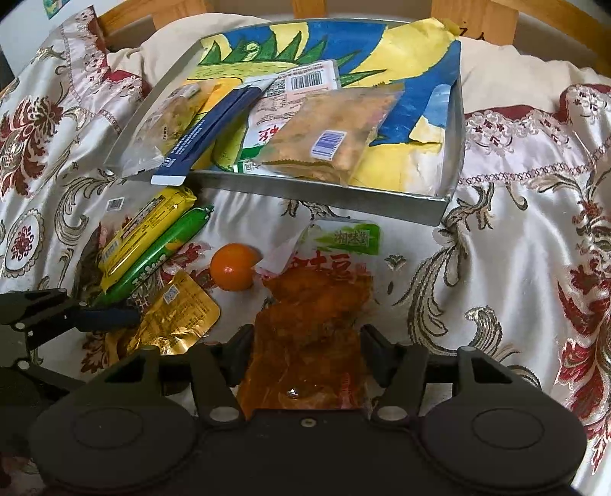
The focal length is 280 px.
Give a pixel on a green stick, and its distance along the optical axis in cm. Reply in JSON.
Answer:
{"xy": [160, 256], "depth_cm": 20.5}

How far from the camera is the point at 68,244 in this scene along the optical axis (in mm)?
239

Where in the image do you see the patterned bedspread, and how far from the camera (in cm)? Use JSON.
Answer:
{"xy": [514, 237], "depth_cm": 16.1}

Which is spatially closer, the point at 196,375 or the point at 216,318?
the point at 196,375

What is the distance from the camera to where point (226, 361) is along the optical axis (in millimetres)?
93

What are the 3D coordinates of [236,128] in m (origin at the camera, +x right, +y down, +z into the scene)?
(-0.071, -0.134, 0.254)

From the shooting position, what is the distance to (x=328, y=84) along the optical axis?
0.24 metres

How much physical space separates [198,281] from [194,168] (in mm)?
98

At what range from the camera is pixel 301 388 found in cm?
12.0

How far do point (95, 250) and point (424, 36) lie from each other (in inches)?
16.29

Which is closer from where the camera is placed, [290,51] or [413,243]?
[413,243]

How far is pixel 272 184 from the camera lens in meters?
0.20

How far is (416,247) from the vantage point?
0.586 feet

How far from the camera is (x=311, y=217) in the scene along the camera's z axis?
202 mm

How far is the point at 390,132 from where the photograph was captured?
8.45 inches

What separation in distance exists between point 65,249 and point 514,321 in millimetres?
409

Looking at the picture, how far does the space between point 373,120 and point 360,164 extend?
41 millimetres

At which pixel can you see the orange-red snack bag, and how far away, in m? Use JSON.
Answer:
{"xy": [313, 324], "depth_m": 0.136}

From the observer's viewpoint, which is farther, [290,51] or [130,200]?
[290,51]

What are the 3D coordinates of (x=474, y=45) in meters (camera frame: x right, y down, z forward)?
(0.195, -0.257, 0.218)
